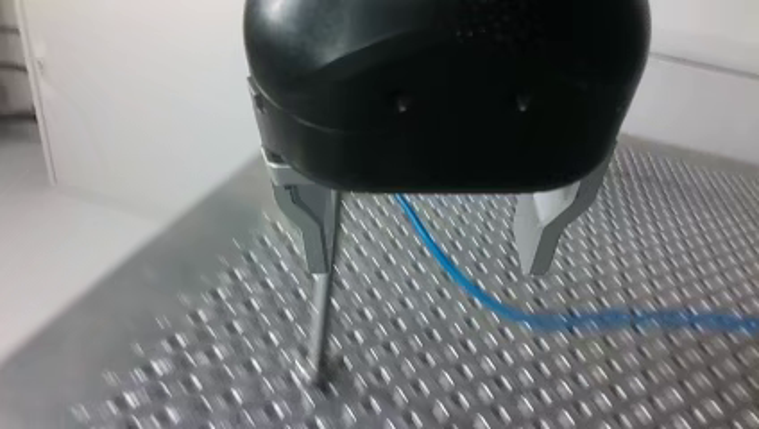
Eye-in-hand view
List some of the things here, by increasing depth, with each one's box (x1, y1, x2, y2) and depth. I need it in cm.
thin metal rod: [308, 270, 333, 383]; 25.5 cm
blue cable: [396, 195, 759, 332]; 34.4 cm

